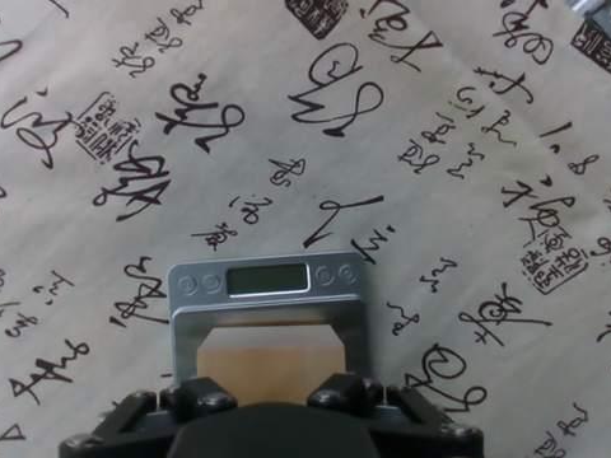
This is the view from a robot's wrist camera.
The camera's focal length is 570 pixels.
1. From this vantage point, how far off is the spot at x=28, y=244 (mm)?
297 mm from the camera.
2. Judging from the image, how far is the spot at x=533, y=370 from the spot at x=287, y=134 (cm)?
Straight line: 18.4 cm.
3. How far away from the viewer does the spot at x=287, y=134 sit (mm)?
The spot at x=287, y=134 sits about 309 mm away.
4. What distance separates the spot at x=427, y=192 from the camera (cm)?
I'd estimate 31.4 cm.
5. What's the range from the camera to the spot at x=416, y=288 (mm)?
The camera is 313 mm from the spot at x=416, y=288.
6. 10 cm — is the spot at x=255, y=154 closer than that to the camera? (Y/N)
N.
